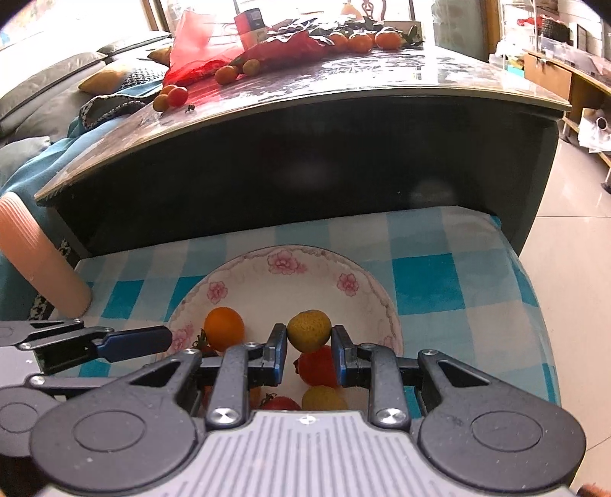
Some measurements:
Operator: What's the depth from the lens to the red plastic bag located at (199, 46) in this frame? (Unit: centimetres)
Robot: Estimated at 46.9 cm.
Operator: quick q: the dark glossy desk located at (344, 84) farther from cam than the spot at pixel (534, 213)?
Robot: Nope.
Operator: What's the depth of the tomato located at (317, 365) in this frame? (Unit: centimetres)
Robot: Somewhere near 16.8 cm.
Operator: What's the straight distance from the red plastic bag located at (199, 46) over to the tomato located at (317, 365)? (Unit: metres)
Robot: 0.683 m
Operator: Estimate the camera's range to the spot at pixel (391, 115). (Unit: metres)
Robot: I'd estimate 0.189 m.
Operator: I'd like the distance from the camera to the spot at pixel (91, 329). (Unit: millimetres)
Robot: Roughly 136 mm from the viewpoint.
